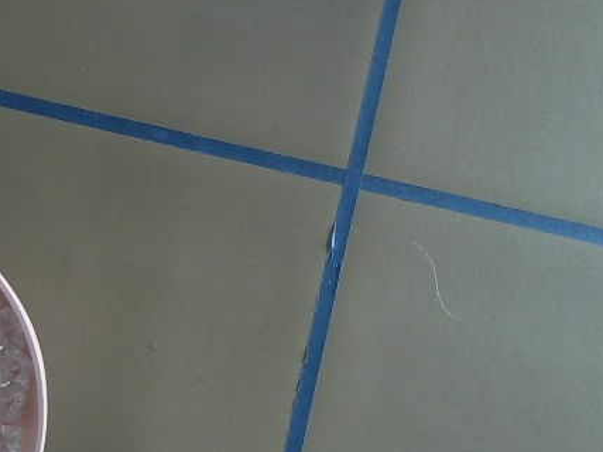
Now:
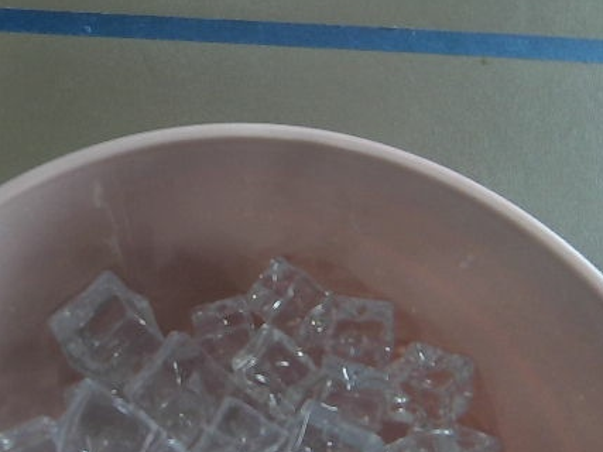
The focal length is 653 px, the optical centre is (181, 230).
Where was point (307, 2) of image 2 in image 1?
[35, 82]
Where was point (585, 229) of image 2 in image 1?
[165, 257]
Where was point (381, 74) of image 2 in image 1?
[69, 138]
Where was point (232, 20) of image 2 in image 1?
out of view
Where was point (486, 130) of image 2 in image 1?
[123, 186]
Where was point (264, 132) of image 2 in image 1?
out of view
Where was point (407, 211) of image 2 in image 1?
out of view
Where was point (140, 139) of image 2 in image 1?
out of view
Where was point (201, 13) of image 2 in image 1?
out of view
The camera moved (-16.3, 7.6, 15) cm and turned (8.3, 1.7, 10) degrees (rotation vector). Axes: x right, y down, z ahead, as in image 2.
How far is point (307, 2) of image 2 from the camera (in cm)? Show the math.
Match in image 1: (35, 82)
Lens distortion: small
Without the rotation = (35, 82) rotated by (-8.3, -1.7, -10) degrees = (2, 206)
Disparity in x = 2 - 307 = -305 px
Pixels from centre = 2 - 181 = -179 px
Depth = (focal length * move right - pixels from centre * move ahead) / disparity = (653 * (-16.3) - (-179) * 15) / (-305) = (-10643.9 - (-2685)) / (-305) = -7958.9 / (-305) = 26.1 cm
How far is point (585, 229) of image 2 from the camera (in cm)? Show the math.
Match in image 1: (165, 257)
Lens distortion: small
Without the rotation = (165, 257) rotated by (-8.3, -1.7, -10) degrees = (159, 357)
Disparity in x = 159 - 585 = -426 px
Pixels from centre = 159 - 181 = -22 px
Depth = (focal length * move right - pixels from centre * move ahead) / disparity = (653 * (-16.3) - (-22) * 15) / (-426) = (-10643.9 - (-330)) / (-426) = -10313.9 / (-426) = 24.2 cm
